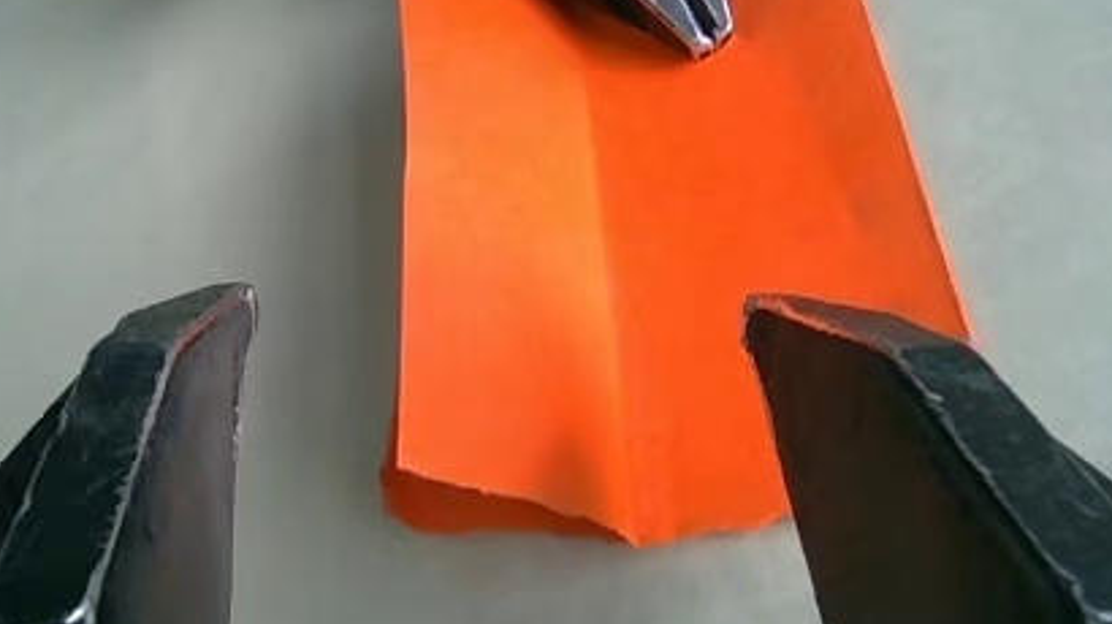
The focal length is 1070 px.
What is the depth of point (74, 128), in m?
0.23
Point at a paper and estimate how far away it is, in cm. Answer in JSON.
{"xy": [606, 188], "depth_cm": 15.9}
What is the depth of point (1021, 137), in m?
0.14
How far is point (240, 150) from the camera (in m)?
0.20
